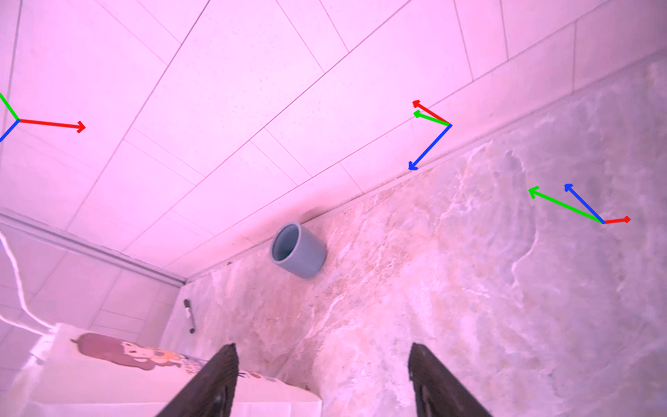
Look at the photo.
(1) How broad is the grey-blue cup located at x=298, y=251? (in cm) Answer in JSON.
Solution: {"value_cm": 10.2}
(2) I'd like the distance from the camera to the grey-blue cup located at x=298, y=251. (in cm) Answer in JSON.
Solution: {"value_cm": 39.1}
